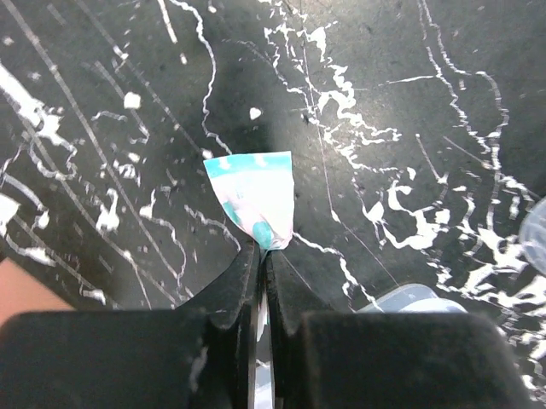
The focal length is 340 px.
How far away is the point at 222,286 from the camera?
0.303ft

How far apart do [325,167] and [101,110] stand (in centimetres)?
9.6

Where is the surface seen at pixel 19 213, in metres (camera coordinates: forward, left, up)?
(0.150, 0.112, -0.003)

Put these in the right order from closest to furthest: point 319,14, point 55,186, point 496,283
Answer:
1. point 319,14
2. point 55,186
3. point 496,283

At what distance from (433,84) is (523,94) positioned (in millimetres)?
40

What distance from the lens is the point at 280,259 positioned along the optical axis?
118mm

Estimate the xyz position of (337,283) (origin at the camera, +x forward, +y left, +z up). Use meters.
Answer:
(0.177, -0.037, -0.041)

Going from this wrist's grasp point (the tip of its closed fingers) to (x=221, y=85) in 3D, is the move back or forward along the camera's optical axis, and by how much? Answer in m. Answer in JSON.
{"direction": "back", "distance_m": 0.019}

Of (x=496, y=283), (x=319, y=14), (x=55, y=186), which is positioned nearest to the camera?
(x=319, y=14)

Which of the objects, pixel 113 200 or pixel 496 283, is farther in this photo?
pixel 496 283

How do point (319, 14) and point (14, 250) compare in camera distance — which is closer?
point (319, 14)

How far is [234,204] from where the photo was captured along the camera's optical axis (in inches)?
5.19

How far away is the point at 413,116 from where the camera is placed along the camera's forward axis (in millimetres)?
140

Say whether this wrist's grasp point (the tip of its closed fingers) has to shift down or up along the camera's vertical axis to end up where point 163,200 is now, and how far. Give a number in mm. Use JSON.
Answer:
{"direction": "up", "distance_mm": 22}

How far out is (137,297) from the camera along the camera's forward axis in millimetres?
175

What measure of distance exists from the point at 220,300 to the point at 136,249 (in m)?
0.095

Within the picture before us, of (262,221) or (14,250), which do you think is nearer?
(262,221)

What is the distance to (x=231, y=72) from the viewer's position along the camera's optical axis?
0.129 metres

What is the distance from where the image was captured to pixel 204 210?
0.507ft

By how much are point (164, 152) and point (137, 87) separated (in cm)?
2.7

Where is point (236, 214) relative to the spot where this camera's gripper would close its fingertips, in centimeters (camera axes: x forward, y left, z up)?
(-1.6, 1.0, 1.6)

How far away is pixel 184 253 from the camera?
16.4 cm

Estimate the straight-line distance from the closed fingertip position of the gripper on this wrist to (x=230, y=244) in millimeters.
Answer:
21

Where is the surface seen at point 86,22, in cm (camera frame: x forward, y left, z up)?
(11.9, 6.5, 6.6)

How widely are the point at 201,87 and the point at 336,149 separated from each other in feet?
0.201

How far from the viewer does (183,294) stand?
17.5 centimetres

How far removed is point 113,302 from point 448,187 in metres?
0.177
